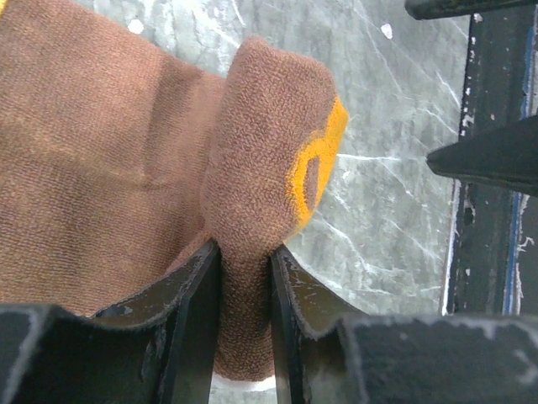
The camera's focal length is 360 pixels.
Prompt: To tow the small white scrap located at 136,21 further from the centre of the photo, which side of it should the rope be tied to, right or left?
Response: left

Prompt: Should someone behind the camera, looking the same way, grab the brown cloth located at 97,156 with their left or right hand to avoid reaching across their body?
Response: left

